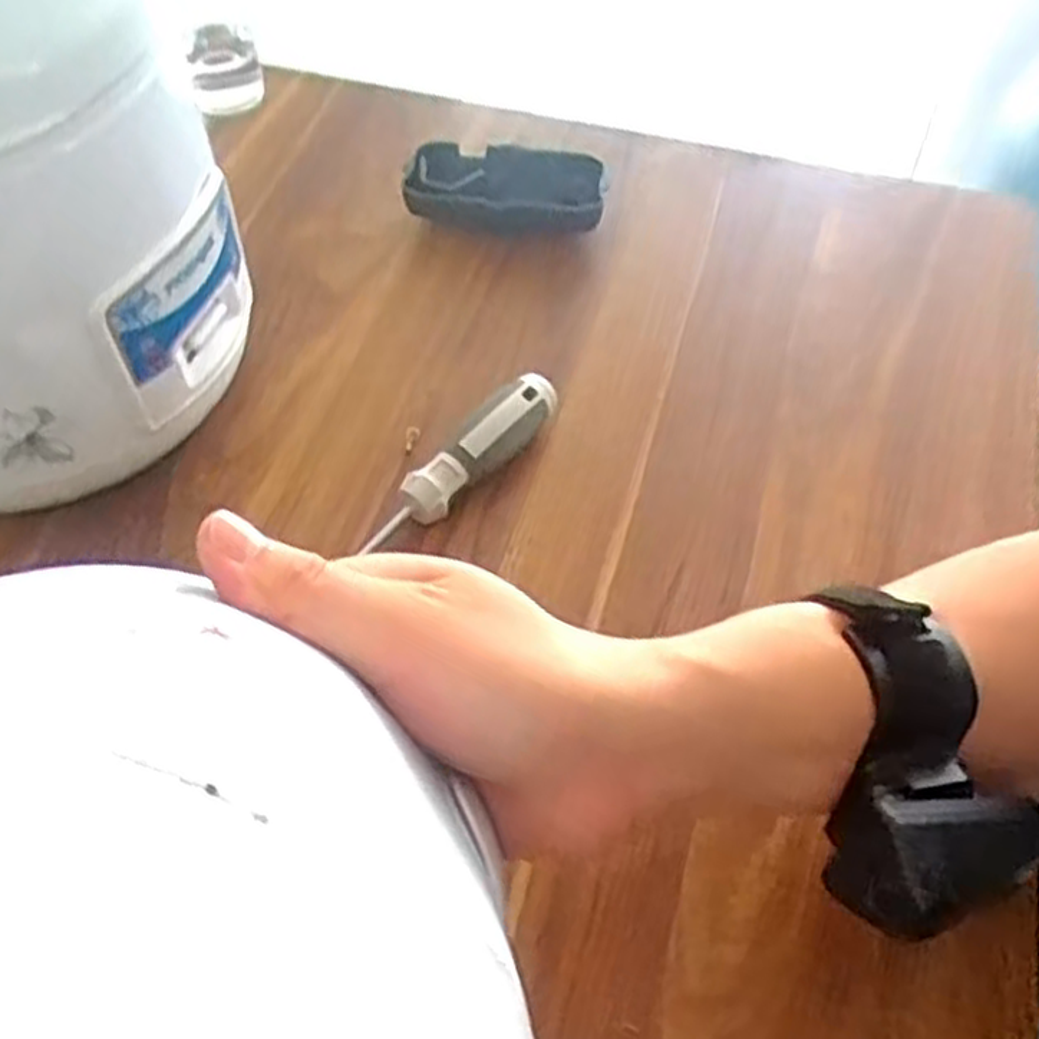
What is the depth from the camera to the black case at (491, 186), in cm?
57.2
